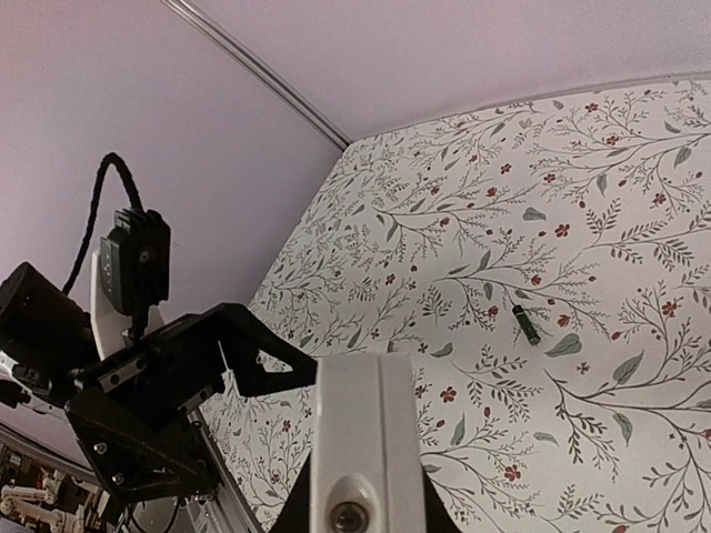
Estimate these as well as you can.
what depth is pixel (536, 362) at
A rough figure will do.
=> Approx. 30 centimetres.
How far does pixel (358, 300) lie from the point of view of this shot? A rough figure will do.
=> Approx. 53 centimetres.
Which one is more in the foreground, pixel (613, 217) or pixel (339, 120)?
=> Pixel (613, 217).
How far off is pixel (649, 282) from whoever took this picture? A rough figure will do.
=> Approx. 25 centimetres.
